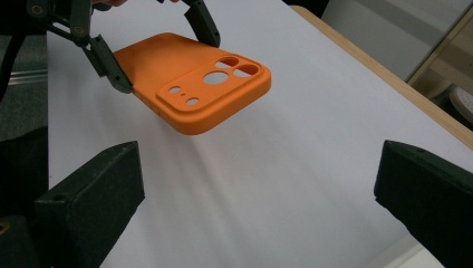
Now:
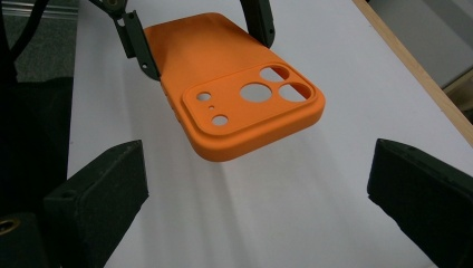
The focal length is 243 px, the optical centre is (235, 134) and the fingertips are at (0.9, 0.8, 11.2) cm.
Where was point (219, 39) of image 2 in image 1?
[176, 50]
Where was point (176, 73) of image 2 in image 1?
[147, 79]
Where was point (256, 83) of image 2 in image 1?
[214, 71]
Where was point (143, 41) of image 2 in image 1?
[112, 58]
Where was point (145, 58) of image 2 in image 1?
[116, 71]
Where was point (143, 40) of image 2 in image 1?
[112, 57]
